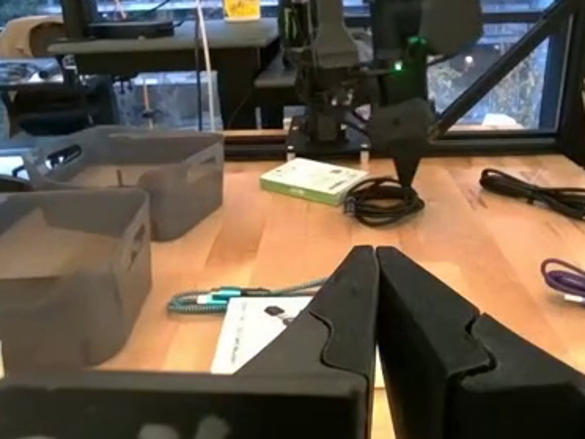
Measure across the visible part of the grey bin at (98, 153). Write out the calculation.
Real span ~ 21.2 cm
Edge pixels: (29, 174), (222, 189)
Span in the image = sqrt((222 - 29)**2 + (189 - 174)**2) = 194 px
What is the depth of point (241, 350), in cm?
34.2
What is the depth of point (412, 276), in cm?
8.9
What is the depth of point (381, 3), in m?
0.510
